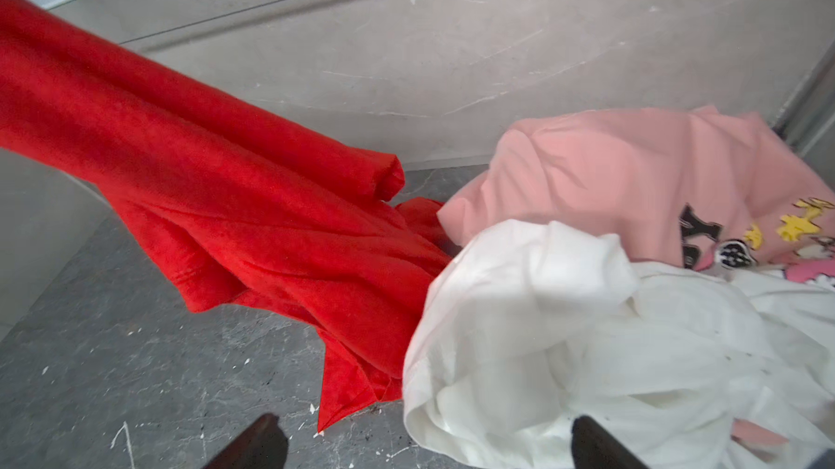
Would the NumPy slice img[:, :img.shape[1] // 2] include the part of the white fabric garment at [677, 325]?
no
To push the pink garment at [705, 195] off the farther of the photo's left and right edges, which side of it do I poke, right or left?
right
